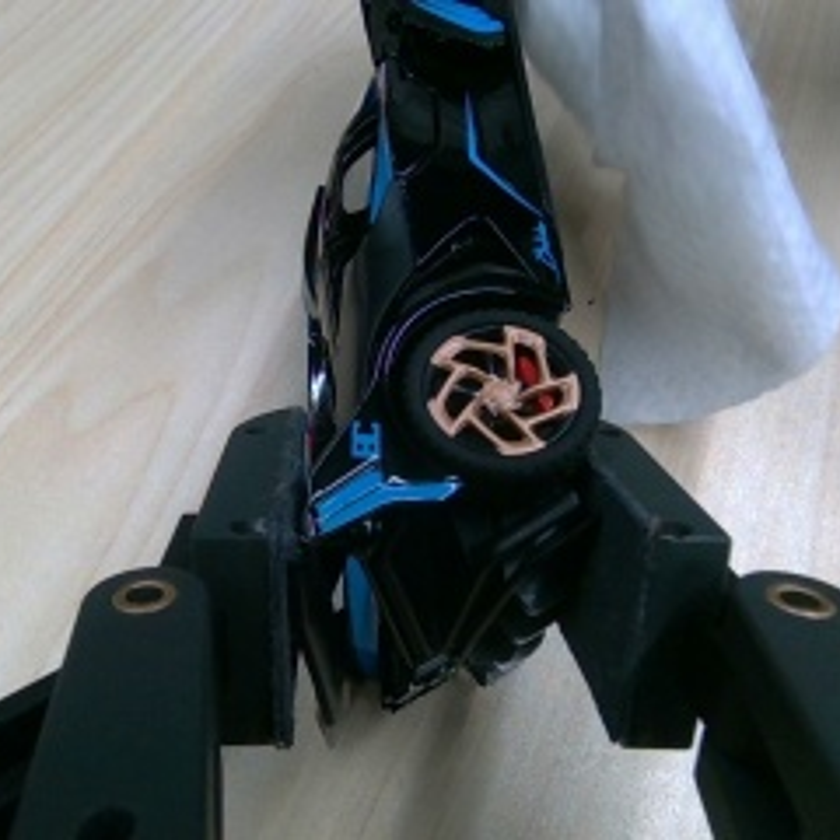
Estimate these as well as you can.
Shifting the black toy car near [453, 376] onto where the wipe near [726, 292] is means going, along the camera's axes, 0.055m to the right, 0.018m up and 0.059m forward.
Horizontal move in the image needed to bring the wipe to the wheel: left.
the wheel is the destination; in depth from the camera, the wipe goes closer
